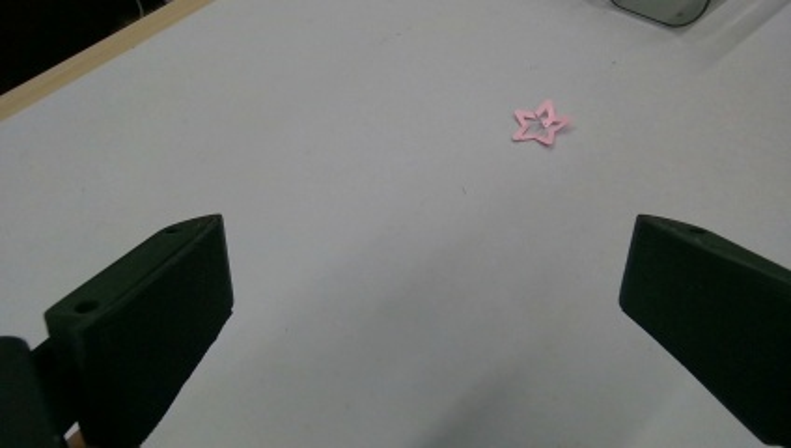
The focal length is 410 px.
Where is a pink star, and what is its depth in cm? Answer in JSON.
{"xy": [553, 124], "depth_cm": 21.4}
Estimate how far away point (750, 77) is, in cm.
20.3
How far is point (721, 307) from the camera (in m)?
0.07
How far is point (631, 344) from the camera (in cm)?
15.2
